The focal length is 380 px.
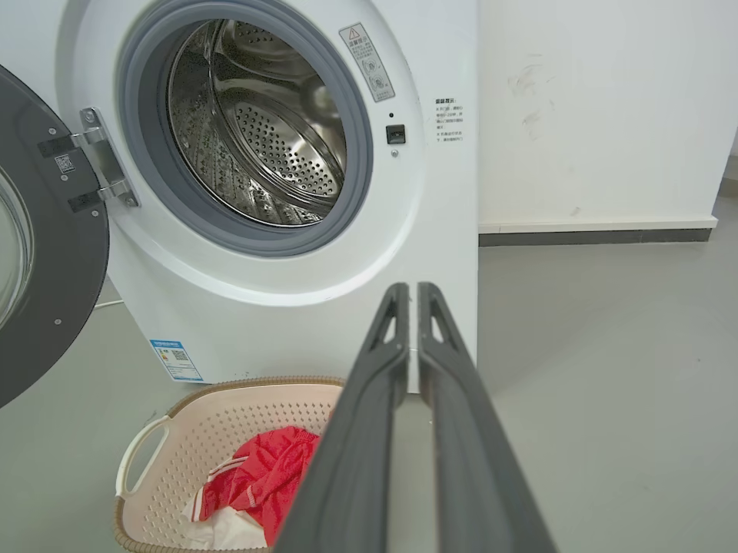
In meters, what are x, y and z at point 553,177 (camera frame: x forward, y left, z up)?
(0.982, -0.497, 0.270)

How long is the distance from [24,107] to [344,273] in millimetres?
429

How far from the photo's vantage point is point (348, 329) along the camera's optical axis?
624 millimetres

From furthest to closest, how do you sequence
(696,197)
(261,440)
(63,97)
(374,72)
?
(696,197), (261,440), (63,97), (374,72)

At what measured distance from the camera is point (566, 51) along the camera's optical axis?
82.8 cm

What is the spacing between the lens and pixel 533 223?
106.2 centimetres

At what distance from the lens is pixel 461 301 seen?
54.8 centimetres

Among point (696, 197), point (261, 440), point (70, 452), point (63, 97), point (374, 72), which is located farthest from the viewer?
point (696, 197)

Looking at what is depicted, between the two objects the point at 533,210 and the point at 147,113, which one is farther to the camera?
the point at 533,210

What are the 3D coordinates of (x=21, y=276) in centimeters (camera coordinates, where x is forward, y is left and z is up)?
(48.8, 42.2, 0.0)

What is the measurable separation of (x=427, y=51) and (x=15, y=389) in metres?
0.649

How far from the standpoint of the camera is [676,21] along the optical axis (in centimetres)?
74.9

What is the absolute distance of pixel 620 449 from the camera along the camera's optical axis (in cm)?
56.4

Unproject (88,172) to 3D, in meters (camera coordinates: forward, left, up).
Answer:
(0.534, 0.376, 0.140)

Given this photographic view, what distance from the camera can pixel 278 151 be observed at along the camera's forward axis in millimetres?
886

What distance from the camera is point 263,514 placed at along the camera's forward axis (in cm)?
53.2

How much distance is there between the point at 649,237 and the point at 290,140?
1.010 metres

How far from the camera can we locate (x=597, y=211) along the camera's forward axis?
1.006 m

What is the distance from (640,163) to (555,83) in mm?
315

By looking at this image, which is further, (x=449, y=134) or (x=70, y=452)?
(x=70, y=452)

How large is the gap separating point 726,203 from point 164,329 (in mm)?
1658

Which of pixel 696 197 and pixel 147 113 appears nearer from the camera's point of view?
pixel 147 113

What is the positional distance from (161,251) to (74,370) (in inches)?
22.38
